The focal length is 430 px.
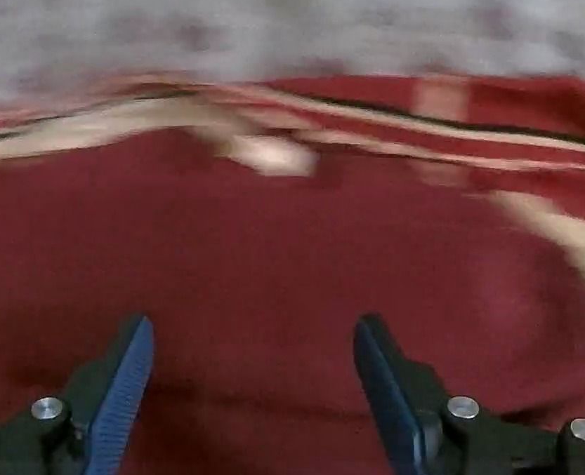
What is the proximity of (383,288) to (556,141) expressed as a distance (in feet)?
0.564

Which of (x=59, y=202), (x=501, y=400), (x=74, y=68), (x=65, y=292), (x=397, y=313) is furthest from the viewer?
(x=74, y=68)

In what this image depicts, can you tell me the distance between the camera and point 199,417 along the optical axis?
0.497 feet

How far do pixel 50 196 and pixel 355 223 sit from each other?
0.645 ft

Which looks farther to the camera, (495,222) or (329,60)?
(329,60)

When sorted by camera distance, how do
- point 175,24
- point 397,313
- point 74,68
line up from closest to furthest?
point 397,313 < point 175,24 < point 74,68

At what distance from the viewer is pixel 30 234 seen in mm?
232

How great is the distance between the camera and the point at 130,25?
0.279 m

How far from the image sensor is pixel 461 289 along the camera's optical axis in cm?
17.8

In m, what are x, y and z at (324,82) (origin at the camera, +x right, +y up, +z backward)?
(0.023, 0.102, -0.273)

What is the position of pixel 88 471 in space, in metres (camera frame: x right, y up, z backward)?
(-0.035, -0.043, -0.063)

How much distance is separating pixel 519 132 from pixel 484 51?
0.187 ft

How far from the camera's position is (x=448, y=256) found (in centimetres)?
19.5

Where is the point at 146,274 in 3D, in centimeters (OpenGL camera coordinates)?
(-7.1, -1.9, -20.4)

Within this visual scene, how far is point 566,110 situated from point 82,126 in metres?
0.355

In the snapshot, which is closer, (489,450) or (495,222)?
(489,450)

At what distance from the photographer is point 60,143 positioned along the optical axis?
304 mm

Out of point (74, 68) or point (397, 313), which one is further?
point (74, 68)

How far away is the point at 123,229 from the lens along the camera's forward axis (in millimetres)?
224

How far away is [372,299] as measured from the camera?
180 mm

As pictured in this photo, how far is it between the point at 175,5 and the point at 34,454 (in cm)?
29.4

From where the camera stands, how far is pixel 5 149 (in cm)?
31.8

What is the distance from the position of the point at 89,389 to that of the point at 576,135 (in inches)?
11.94
